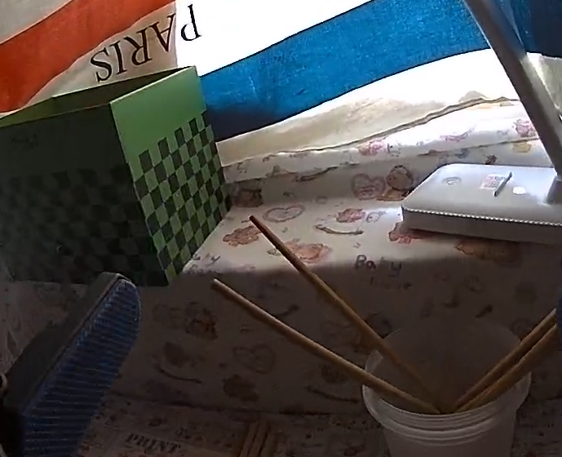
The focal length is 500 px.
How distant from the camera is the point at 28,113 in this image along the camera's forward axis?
429mm

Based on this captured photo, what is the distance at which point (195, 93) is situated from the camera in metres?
0.403

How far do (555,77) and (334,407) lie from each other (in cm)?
29.6

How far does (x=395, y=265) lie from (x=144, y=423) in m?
0.274

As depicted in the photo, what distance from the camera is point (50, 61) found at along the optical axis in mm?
403

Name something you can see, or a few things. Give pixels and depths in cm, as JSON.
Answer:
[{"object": "translucent cup", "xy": [443, 439], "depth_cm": 24.0}]

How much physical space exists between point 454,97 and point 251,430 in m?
0.314

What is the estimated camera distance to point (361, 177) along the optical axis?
0.414m

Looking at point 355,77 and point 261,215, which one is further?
point 261,215

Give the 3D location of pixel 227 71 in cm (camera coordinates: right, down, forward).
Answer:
(-5.0, -13.9, 43.4)

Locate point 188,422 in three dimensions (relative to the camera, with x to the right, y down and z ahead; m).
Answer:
(-0.084, 0.173, 0.417)

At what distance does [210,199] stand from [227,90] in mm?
103

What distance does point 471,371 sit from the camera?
1.007 feet

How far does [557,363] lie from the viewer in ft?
1.049

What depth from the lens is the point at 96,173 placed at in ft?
1.051

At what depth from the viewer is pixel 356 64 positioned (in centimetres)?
38.0

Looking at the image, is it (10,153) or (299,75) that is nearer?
(10,153)
